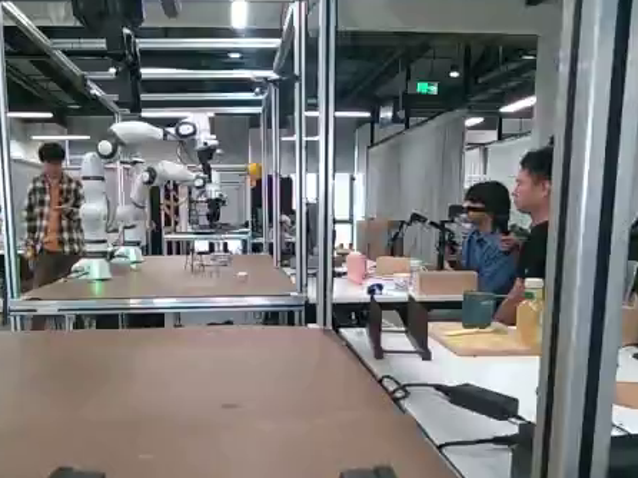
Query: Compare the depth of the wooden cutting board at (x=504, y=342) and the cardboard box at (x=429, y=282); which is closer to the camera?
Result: The wooden cutting board, it seems.
